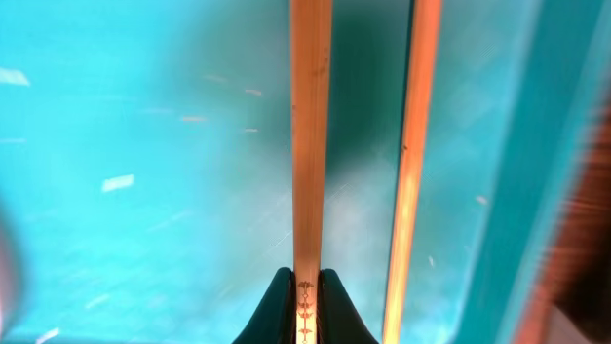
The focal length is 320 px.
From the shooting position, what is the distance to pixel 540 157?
0.120m

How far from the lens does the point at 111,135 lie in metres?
0.130

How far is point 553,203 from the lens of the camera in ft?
0.417

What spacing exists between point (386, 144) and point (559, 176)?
0.226 ft

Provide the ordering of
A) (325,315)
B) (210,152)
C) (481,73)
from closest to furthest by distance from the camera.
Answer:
(325,315) → (481,73) → (210,152)

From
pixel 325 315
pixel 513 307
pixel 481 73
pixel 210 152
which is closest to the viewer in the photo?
pixel 325 315

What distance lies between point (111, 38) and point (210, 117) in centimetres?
4.4

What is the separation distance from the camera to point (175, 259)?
0.155 metres

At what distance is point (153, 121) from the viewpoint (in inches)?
4.98

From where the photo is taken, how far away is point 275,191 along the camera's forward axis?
0.136 metres

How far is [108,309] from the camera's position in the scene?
172 mm

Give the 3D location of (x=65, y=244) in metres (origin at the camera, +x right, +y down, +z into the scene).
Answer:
(-0.117, 0.035, 0.153)

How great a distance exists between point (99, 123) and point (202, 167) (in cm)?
4.4

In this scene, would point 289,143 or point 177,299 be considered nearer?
point 289,143

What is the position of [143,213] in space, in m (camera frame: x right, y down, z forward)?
(-0.074, 0.019, 0.144)

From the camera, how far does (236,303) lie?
16.4 cm

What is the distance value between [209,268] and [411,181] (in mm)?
104

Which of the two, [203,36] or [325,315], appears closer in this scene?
[325,315]

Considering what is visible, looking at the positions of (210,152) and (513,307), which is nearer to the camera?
(210,152)

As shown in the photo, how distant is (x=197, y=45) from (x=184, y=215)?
2.93 inches

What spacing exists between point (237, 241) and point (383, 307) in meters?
0.080

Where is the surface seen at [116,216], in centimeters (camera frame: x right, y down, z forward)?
(-8.7, 2.1, 14.5)

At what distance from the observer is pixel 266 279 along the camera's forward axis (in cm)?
15.6
